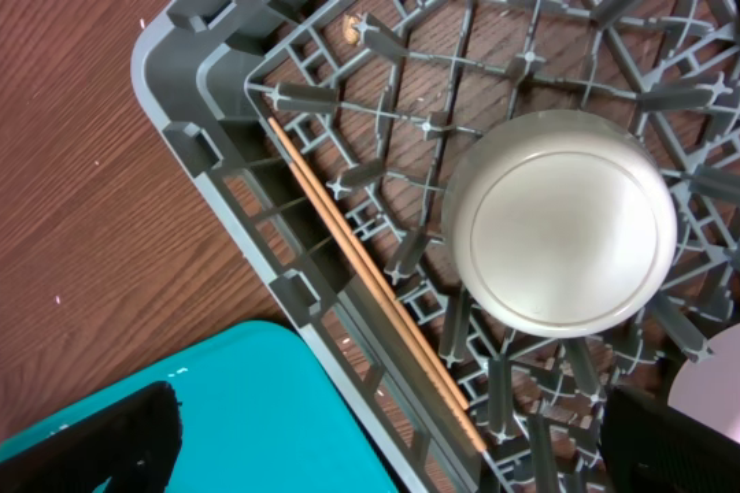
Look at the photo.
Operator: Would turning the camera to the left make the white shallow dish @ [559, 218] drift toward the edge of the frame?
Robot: Yes
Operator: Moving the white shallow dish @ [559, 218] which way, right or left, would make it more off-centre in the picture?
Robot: Right
